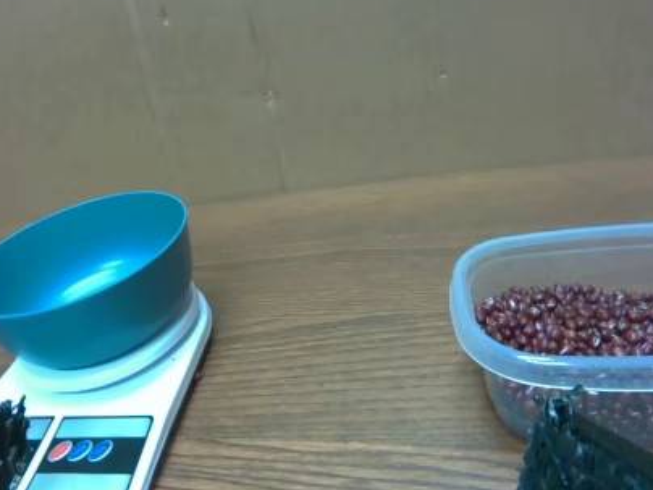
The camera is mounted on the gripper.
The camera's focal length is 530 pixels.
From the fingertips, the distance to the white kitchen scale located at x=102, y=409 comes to 28.2 centimeters.
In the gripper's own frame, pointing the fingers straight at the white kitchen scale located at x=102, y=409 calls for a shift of 11.7 centimeters to the left and 17.2 centimeters down.
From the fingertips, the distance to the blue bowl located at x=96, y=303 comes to 24.7 centimeters.
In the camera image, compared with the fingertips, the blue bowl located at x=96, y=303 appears higher.
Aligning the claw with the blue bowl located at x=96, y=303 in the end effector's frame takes 11.2 centimeters to the left and 9.6 centimeters down.
